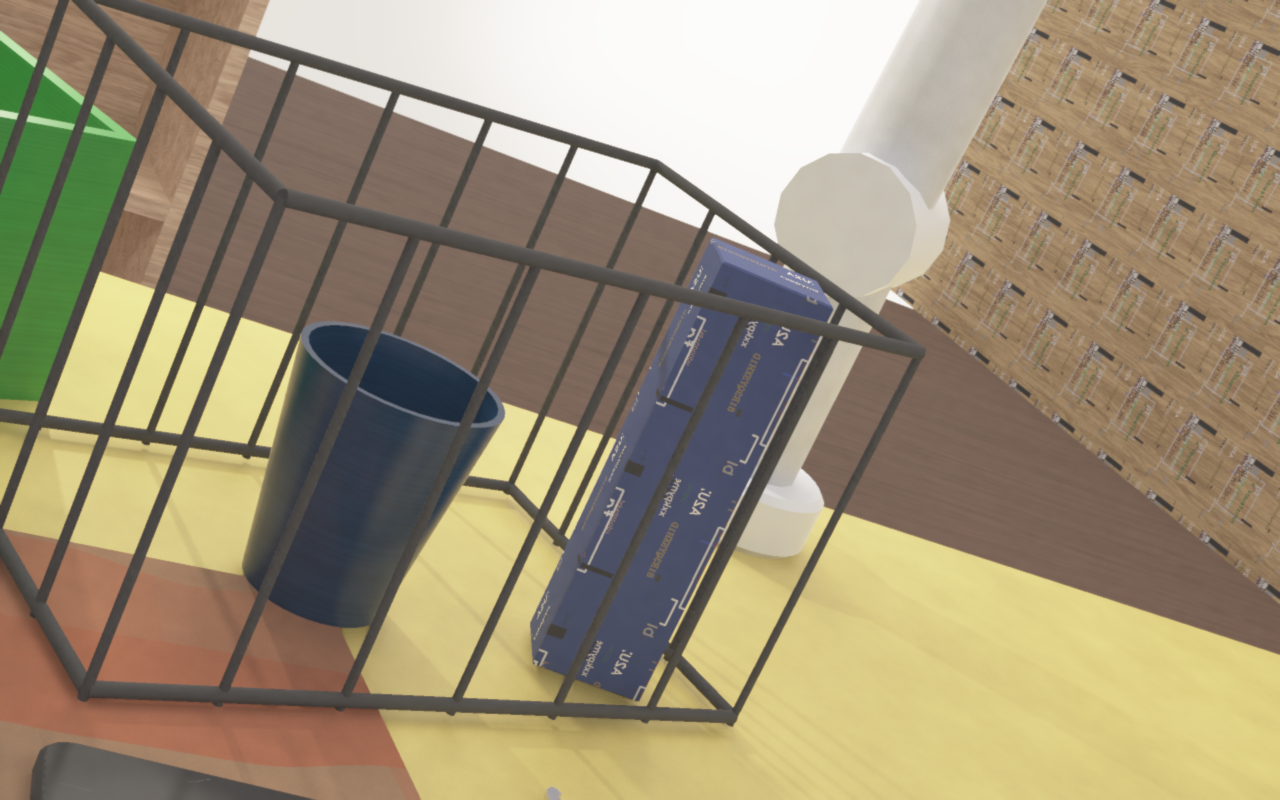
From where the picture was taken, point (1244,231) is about 190 inches away.
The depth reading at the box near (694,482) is 30 inches.
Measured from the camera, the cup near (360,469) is 27 inches away.
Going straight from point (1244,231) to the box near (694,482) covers 172 inches.
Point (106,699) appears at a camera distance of 24 inches.
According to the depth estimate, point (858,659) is 37 inches from the camera.
